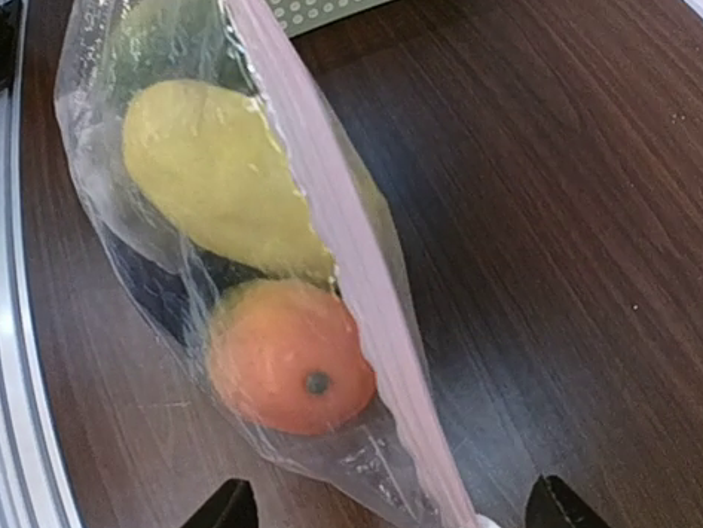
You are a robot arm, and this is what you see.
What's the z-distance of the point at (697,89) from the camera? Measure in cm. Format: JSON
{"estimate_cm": 36.4}
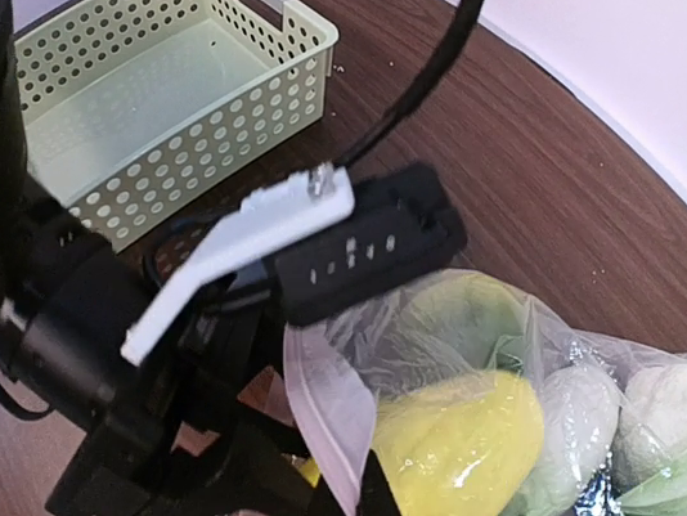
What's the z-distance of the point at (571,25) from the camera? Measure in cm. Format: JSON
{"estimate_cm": 35.2}
